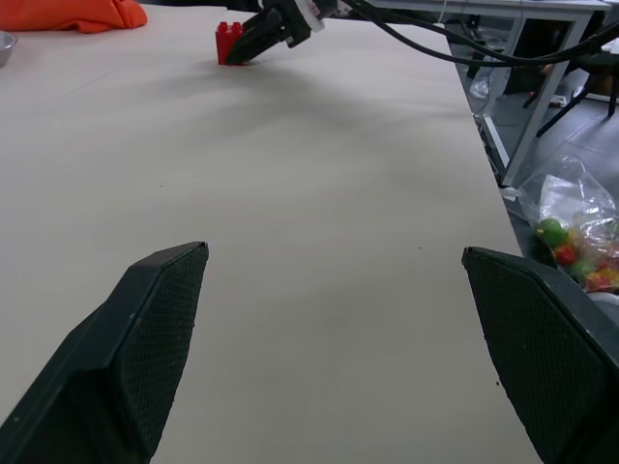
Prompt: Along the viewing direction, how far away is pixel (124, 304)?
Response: around 66 mm

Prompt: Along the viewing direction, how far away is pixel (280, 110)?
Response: around 359 mm

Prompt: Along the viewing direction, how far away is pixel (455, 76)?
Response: around 456 mm

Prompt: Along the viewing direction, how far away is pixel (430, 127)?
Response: around 348 mm

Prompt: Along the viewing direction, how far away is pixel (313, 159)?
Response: around 294 mm

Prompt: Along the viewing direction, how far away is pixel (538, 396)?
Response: around 69 mm

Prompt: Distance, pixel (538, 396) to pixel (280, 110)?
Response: around 332 mm

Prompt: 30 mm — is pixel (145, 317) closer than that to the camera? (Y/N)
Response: N

